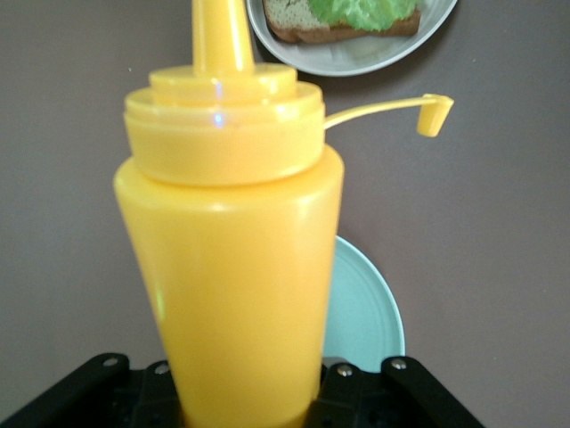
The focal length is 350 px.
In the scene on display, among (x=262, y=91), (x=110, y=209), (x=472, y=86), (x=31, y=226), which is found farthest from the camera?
(x=31, y=226)

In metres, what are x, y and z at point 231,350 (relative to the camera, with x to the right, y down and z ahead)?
(-0.012, 0.028, 0.072)

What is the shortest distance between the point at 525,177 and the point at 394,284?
13.7 centimetres

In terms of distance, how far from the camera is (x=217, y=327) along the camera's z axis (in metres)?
0.069

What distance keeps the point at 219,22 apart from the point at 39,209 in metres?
0.452

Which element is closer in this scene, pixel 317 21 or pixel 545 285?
pixel 545 285

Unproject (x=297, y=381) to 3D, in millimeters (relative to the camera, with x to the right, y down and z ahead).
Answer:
(3, 40, 83)

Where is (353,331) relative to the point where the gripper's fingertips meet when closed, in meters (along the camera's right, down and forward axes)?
(0.067, 0.038, 0.127)

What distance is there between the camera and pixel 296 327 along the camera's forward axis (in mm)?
74

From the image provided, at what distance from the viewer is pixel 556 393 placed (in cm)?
25.6

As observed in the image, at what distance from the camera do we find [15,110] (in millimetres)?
440

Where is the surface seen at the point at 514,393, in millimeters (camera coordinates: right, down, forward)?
(175, 137, 263)

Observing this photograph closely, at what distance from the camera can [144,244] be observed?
64 millimetres

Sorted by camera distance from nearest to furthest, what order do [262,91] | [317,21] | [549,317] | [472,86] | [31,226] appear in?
1. [262,91]
2. [549,317]
3. [472,86]
4. [317,21]
5. [31,226]

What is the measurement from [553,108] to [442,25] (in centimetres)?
11.8

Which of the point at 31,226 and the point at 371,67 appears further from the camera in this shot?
the point at 31,226

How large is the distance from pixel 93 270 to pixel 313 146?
1.082 ft

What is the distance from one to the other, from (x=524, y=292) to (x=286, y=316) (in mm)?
274

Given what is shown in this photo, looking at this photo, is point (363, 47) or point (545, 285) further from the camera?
point (363, 47)

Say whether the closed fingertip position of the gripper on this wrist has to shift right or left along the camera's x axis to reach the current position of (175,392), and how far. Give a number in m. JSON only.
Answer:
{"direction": "left", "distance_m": 0.021}

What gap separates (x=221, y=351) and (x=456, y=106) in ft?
0.996

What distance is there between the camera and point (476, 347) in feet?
0.895

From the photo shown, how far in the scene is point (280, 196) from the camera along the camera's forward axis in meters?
0.061

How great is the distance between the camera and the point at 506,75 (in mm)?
290

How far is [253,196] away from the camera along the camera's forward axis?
59 mm

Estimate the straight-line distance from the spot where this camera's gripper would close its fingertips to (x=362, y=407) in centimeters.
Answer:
7.5

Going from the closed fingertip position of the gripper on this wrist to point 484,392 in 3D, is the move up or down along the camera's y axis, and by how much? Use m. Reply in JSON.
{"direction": "down", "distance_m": 0.079}
